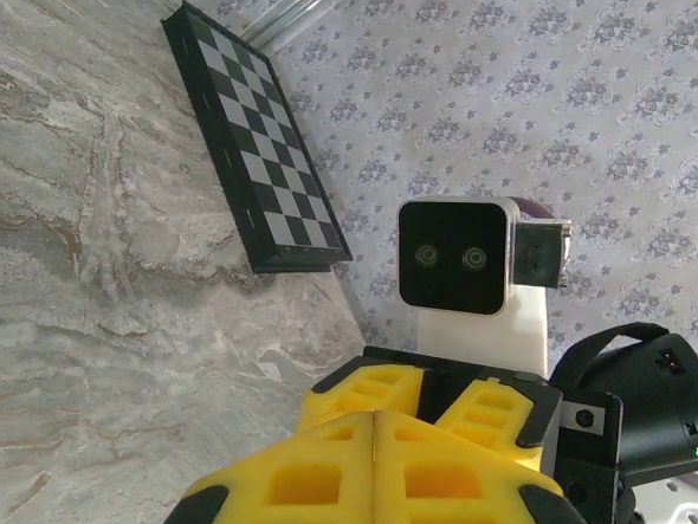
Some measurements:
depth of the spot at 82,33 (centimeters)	46
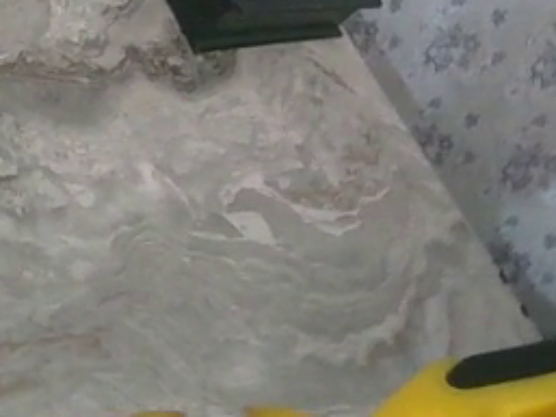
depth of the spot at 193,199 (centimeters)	44
